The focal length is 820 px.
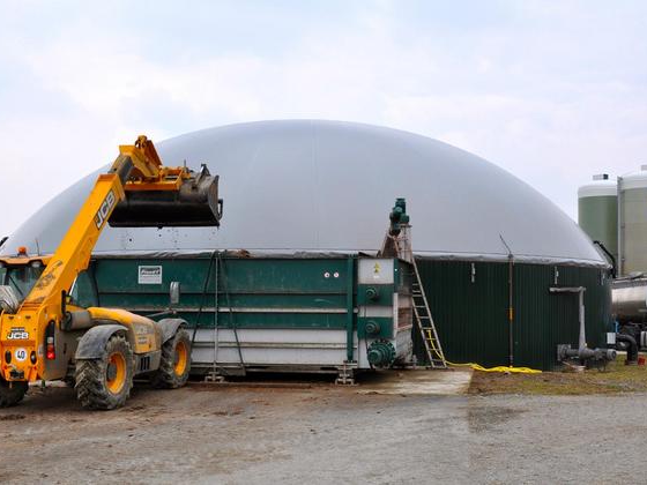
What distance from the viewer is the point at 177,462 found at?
28.3 ft

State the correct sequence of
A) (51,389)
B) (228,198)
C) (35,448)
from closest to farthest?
(35,448) → (51,389) → (228,198)

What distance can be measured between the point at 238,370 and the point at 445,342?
5.62 m

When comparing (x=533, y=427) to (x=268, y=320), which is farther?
(x=268, y=320)

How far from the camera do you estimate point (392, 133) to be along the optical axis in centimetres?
2385

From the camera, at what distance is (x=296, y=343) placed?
51.9 ft

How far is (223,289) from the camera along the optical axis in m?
16.3

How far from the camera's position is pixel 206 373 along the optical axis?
16.3 m

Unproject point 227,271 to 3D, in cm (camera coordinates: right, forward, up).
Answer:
(-190, 1633, -58)

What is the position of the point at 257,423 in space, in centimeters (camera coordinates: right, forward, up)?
(-90, 1119, -245)

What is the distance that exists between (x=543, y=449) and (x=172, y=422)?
513 centimetres

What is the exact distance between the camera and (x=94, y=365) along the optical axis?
12.1 metres

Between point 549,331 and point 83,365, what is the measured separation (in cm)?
1277

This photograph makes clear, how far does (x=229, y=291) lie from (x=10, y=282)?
13.4 feet

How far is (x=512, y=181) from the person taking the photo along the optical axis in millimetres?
23730

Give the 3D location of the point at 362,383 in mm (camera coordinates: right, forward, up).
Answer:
(732, 15522, -2673)

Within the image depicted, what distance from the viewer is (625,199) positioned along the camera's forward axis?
1463 inches

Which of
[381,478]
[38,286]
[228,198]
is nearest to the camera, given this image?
[381,478]

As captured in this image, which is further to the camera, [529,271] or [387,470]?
[529,271]

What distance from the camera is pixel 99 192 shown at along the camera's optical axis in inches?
532

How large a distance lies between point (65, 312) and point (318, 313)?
498 centimetres

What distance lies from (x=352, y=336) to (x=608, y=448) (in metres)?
7.17

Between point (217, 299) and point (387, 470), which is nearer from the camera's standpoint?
point (387, 470)
